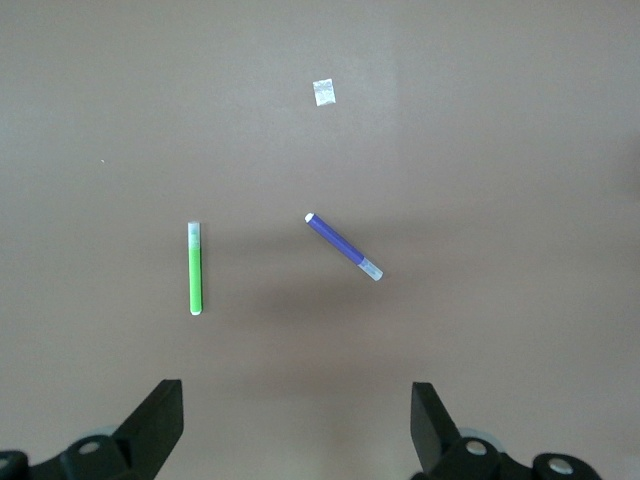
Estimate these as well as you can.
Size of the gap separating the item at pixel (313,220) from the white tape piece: 13.8 cm
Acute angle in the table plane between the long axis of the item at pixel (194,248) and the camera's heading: 3°
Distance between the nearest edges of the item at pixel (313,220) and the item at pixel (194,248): 14.4 cm
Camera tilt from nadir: 13°
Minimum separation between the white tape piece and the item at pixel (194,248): 22.0 cm
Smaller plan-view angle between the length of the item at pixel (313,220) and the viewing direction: 50°
